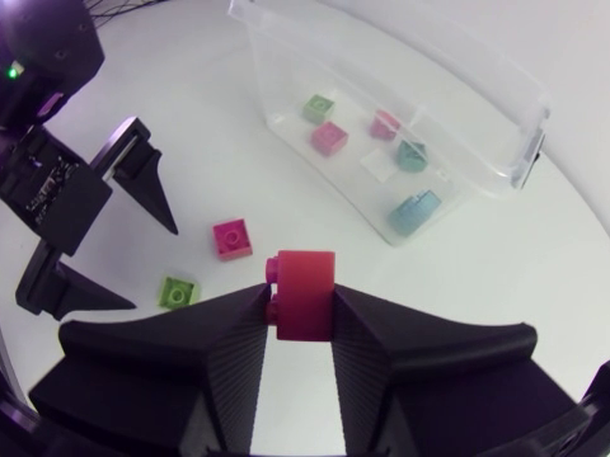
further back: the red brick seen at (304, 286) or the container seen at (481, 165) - the container
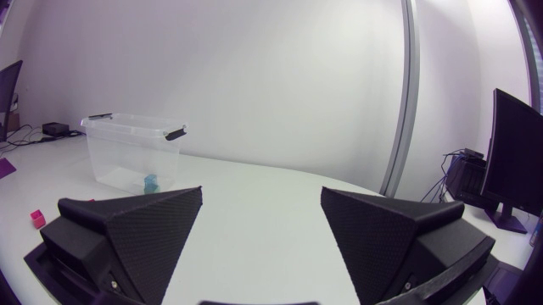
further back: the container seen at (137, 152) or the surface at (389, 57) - the surface at (389, 57)
